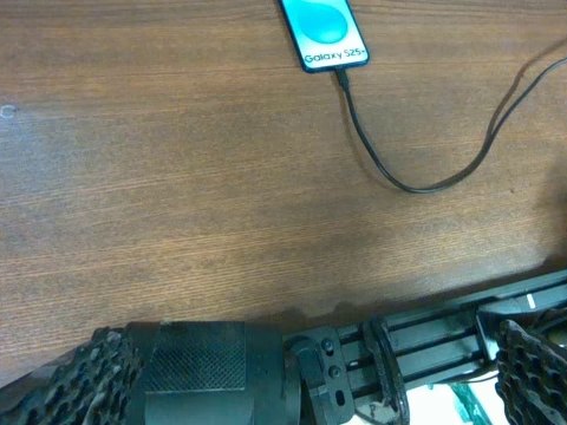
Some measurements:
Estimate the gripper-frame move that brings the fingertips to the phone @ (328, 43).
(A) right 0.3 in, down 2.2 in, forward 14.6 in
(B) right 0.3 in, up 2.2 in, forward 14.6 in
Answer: B
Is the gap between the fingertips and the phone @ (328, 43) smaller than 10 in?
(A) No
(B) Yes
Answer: A
